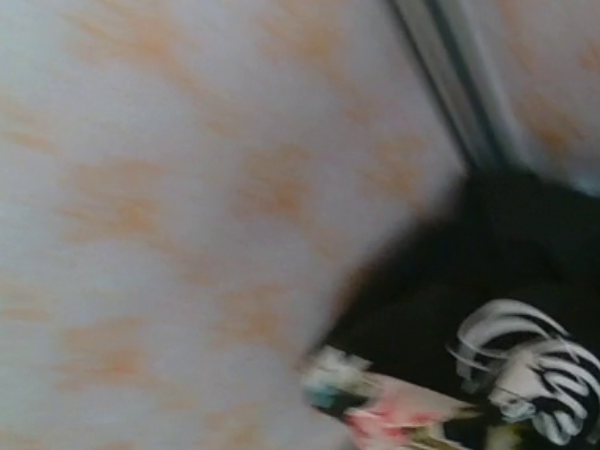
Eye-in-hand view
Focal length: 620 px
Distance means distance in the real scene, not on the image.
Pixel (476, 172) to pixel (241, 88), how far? Roughly 197 mm in a straight line.
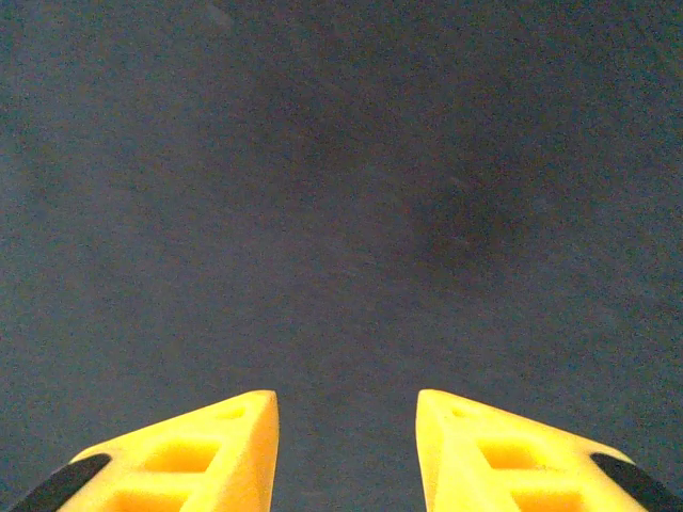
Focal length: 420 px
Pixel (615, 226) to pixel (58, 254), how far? Roughly 231 mm in a straight line.
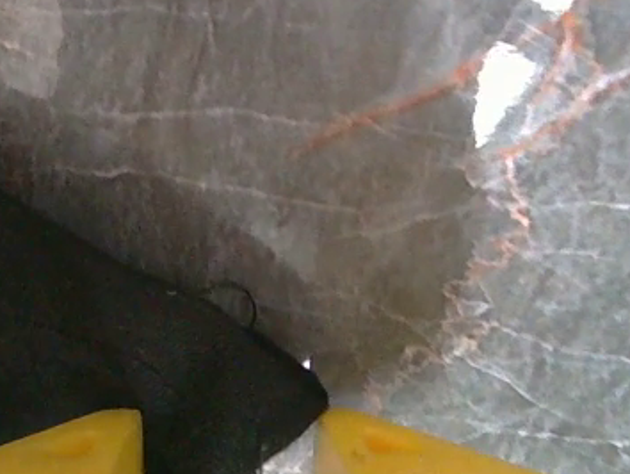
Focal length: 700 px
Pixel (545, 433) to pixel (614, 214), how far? Roughly 37 mm in a straight line.
